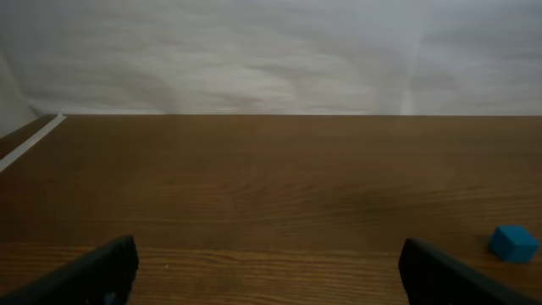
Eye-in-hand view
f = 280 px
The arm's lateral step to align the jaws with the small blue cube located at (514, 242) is 25 cm right.
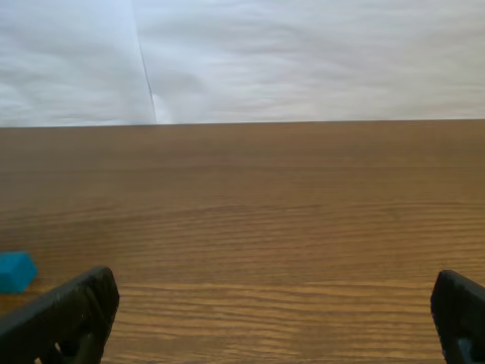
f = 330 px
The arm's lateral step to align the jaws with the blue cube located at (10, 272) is 24 cm left.
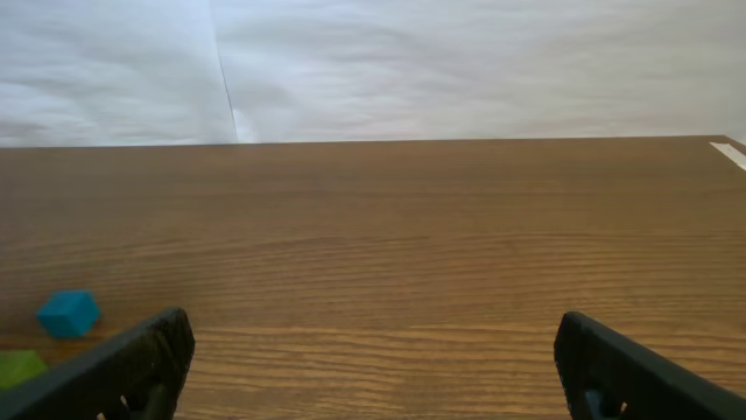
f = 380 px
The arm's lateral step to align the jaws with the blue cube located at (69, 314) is 24 cm left.
